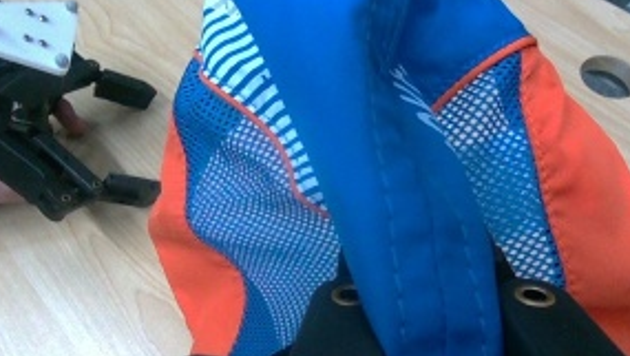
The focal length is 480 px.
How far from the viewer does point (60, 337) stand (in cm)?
31.7

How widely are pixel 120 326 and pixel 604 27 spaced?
46.7cm

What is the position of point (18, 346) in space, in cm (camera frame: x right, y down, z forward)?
(-18.4, 10.6, 31.7)

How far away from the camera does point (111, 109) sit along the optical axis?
0.418 meters

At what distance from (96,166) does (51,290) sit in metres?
0.099

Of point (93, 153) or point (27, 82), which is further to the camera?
point (93, 153)

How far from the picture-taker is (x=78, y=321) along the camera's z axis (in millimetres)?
322

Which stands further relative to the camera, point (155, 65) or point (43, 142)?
point (155, 65)

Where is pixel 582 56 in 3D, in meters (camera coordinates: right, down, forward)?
(0.235, -0.107, 0.403)

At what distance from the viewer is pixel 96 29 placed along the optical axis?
471 mm

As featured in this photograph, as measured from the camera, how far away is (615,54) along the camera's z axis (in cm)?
40.3

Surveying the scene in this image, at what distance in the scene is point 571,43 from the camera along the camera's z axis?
16.24 inches

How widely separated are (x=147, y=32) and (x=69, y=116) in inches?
4.81

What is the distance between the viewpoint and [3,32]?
269 millimetres

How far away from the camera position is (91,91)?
43.0 centimetres

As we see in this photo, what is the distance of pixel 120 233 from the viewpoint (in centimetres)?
35.3

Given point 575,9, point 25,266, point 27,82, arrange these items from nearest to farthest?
point 27,82, point 25,266, point 575,9

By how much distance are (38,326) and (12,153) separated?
0.112 m

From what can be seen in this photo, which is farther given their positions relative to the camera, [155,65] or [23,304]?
[155,65]

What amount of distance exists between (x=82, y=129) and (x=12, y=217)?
8.3 cm

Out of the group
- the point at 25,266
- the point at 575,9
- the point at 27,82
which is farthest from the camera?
the point at 575,9

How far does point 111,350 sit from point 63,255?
8.1cm

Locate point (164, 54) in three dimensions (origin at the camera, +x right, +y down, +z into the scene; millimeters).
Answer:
(-132, -110, 448)
